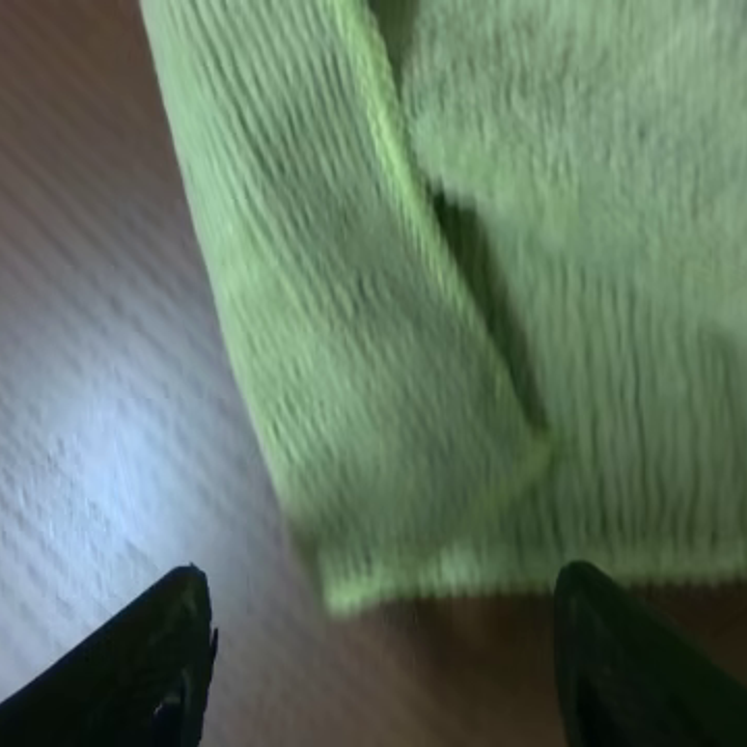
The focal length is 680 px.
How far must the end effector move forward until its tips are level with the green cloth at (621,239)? The green cloth at (621,239) is 3.6 centimetres ahead.
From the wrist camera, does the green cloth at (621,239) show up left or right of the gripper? Right!
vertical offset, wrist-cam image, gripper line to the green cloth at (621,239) Offset is 4.5 centimetres up.
